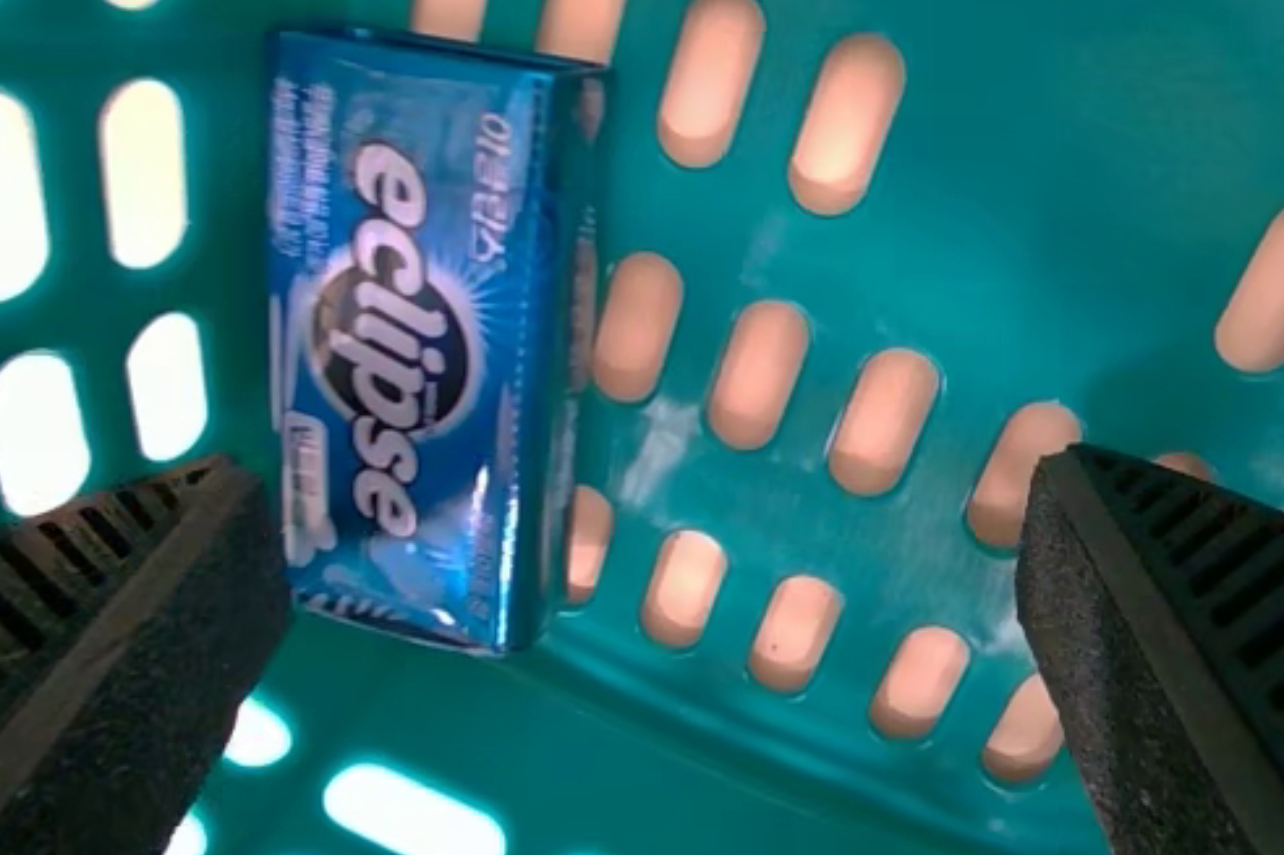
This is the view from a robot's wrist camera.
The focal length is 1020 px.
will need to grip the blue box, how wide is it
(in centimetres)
4.0 cm.
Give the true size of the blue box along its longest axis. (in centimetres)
7.8 cm.
